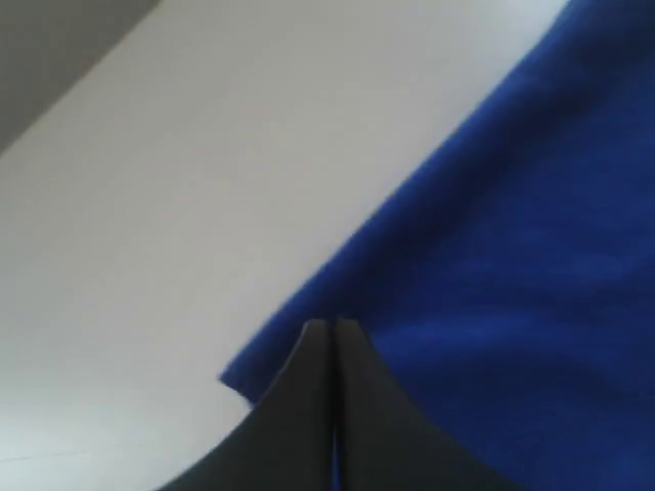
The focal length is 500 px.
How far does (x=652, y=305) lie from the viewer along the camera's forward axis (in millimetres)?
180

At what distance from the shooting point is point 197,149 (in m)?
0.314

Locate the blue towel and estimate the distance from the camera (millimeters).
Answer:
(512, 257), 205 millimeters

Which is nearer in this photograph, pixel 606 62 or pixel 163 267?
pixel 606 62

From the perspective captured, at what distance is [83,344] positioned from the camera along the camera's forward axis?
0.921 feet

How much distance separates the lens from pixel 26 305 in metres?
0.310

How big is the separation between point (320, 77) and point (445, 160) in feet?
0.362

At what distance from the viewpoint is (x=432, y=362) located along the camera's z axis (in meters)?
0.197

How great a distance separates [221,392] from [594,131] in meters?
0.202

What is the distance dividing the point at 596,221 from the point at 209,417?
0.189m

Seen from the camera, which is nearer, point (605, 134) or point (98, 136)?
point (605, 134)

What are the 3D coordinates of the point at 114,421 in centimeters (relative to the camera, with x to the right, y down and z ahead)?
(-10.5, 9.9, 25.3)

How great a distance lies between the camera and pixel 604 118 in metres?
0.211

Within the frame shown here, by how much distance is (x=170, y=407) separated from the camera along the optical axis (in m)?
0.247

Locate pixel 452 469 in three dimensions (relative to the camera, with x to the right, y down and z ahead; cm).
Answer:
(1.6, 3.1, 6.3)

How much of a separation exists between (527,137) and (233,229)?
0.155 metres

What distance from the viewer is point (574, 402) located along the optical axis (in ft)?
0.587

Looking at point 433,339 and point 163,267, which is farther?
point 163,267
